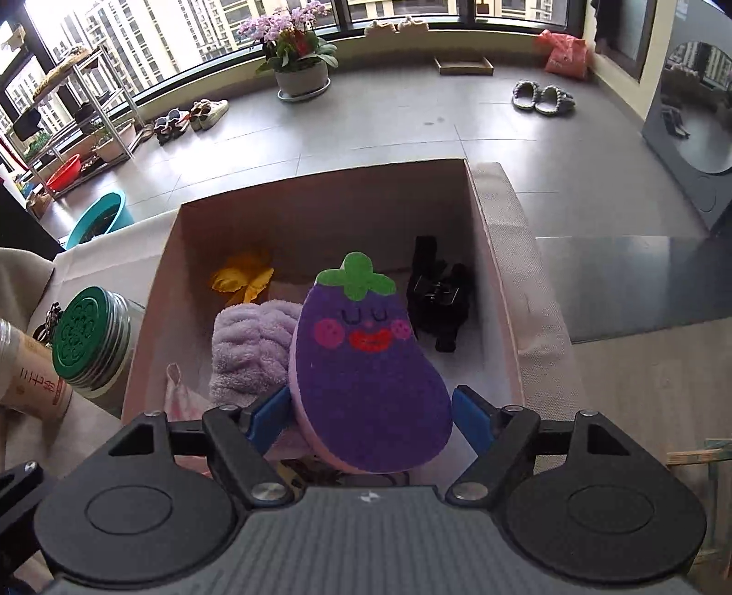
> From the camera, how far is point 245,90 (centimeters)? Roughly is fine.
Point 245,90 sits about 169 cm away.
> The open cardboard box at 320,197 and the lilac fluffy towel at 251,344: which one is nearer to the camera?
The lilac fluffy towel is closer to the camera.
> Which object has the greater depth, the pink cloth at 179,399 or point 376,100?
Point 376,100 is further away.
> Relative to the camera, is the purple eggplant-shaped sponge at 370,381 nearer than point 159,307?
yes
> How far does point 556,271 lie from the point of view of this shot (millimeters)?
Looks like 806 mm.
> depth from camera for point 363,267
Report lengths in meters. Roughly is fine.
The camera is 0.14 m from point 363,267.
